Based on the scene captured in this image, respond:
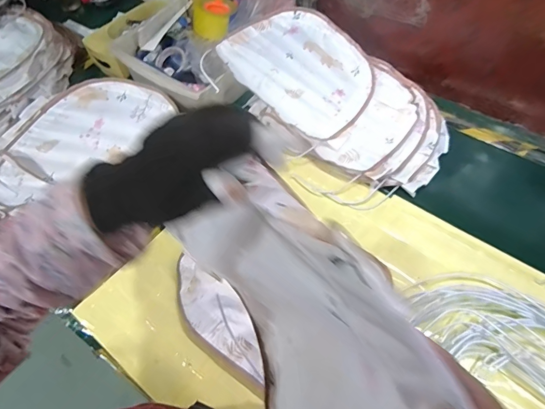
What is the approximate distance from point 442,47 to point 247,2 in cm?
52.8

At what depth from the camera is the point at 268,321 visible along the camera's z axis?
517 millimetres

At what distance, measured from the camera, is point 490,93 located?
98.5cm

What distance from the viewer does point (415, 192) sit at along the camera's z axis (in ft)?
2.80

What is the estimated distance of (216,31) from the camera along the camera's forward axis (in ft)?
3.53

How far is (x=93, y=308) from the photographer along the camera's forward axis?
714mm

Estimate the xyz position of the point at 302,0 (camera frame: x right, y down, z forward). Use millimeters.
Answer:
(80, -547, 1029)

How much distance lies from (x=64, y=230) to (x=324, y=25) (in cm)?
96.9

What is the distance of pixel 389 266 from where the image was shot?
765 mm

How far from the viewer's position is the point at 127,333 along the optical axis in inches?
27.04

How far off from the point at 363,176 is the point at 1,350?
2.402ft

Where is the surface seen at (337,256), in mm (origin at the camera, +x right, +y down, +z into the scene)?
(41, 33, 244)

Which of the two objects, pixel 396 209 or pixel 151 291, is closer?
pixel 151 291

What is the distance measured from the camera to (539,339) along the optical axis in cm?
69.2

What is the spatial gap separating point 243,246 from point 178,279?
42.5 centimetres

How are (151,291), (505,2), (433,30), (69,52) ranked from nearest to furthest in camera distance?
(151,291), (505,2), (433,30), (69,52)

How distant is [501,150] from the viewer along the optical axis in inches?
37.37

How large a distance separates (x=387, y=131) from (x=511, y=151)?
30.4 cm

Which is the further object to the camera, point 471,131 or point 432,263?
point 471,131

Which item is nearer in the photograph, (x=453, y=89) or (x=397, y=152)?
(x=397, y=152)

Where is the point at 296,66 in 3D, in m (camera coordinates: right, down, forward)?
(0.059, -0.349, 0.967)

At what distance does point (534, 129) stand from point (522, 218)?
0.27m

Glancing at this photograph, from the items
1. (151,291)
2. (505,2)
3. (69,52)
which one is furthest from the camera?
(69,52)
